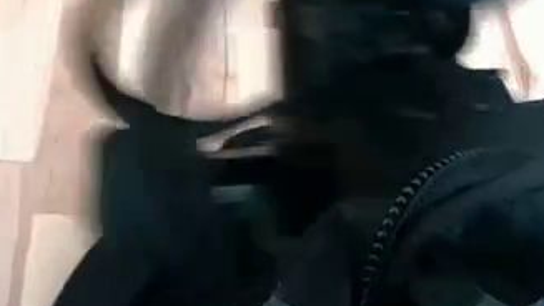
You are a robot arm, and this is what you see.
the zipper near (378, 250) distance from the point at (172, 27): 36 centimetres
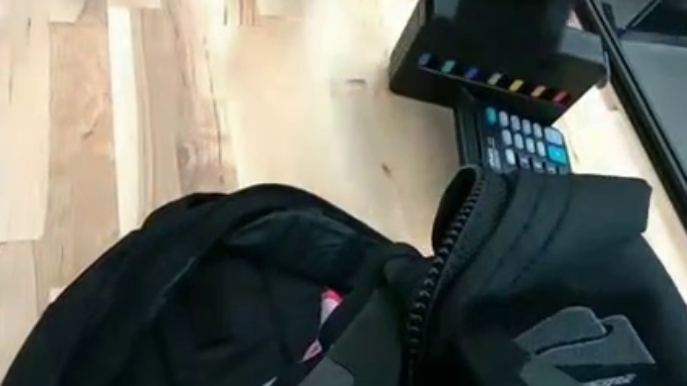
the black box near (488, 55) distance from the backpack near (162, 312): 34 centimetres
